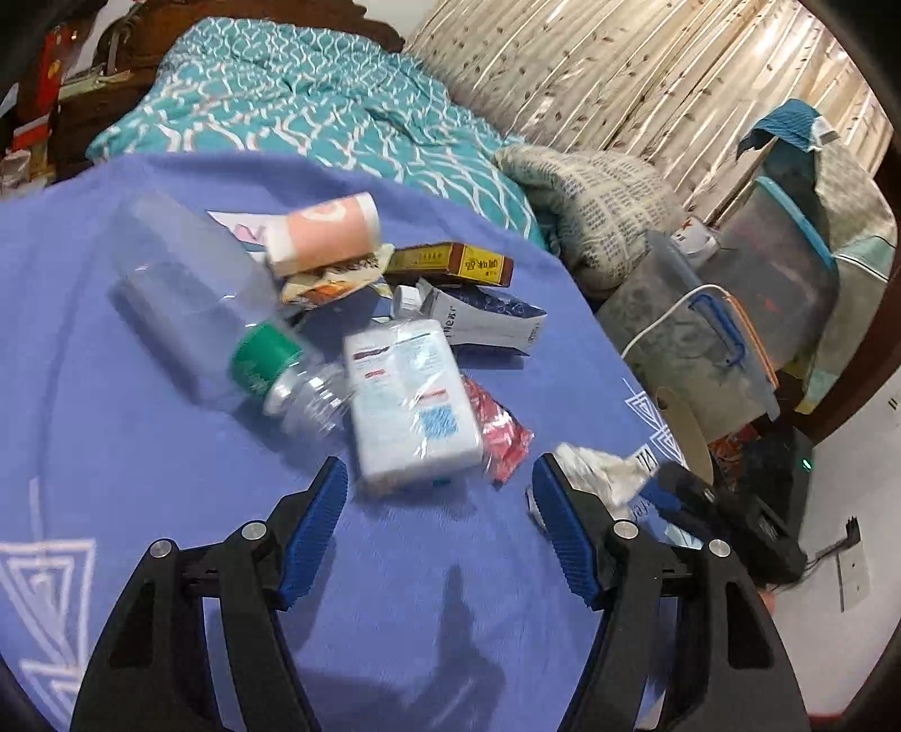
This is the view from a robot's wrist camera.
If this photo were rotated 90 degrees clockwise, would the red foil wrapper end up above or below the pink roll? below
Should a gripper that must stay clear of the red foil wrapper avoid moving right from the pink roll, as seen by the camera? yes
